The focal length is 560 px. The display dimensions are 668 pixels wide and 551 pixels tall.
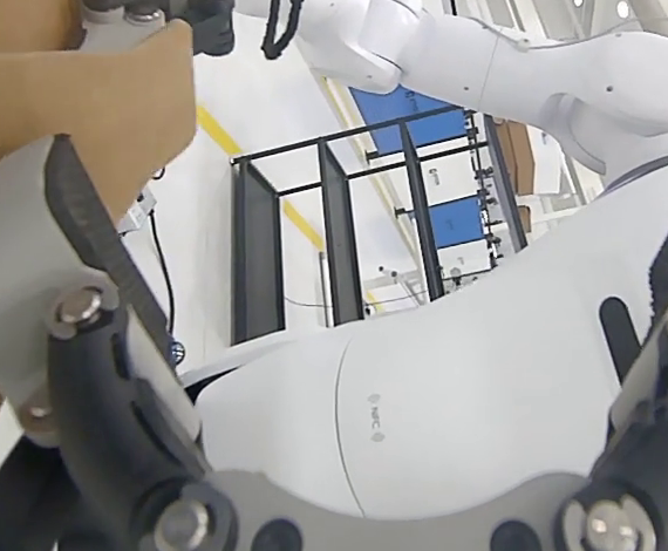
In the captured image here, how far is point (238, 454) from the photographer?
1.964 feet

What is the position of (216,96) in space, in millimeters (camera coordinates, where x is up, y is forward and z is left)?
(738, 2319, 498)

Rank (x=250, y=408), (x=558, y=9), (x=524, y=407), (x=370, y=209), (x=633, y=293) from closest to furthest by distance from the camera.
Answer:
(x=633, y=293)
(x=524, y=407)
(x=250, y=408)
(x=370, y=209)
(x=558, y=9)

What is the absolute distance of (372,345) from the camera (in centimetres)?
55.9

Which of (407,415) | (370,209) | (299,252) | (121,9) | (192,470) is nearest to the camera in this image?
(192,470)

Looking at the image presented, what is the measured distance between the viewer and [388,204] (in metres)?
4.038

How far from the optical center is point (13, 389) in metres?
0.082

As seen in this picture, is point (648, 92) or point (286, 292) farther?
point (286, 292)

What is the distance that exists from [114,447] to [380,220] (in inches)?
153.65

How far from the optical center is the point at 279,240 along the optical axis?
2.477m

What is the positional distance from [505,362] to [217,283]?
170.7 centimetres

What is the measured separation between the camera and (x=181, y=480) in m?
0.071

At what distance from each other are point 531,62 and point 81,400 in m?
0.526

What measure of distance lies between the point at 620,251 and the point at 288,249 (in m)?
2.348

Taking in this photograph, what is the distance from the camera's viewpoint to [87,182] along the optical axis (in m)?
0.104

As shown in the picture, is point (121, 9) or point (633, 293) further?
point (633, 293)

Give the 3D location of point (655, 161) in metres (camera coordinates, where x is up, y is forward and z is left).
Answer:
(0.093, 0.447, -0.277)

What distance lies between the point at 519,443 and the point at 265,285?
75.03 inches

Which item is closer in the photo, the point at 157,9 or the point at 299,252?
the point at 157,9

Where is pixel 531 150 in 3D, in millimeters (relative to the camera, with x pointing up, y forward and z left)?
(440, 1939, -713)

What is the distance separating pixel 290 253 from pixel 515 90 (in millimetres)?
2202

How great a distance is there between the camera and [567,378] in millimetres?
404

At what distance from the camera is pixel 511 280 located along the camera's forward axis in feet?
1.549
